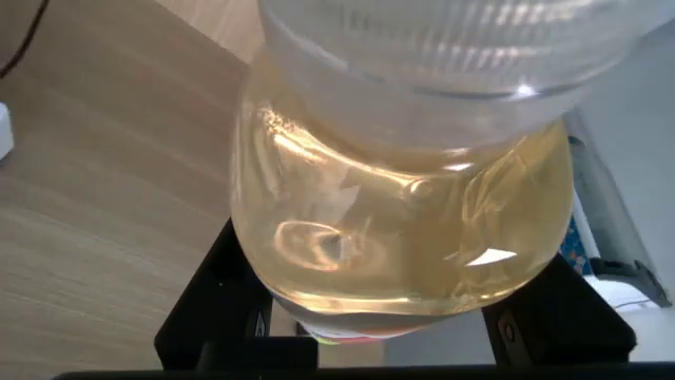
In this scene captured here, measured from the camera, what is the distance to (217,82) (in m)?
0.519

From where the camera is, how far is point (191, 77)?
0.490 meters
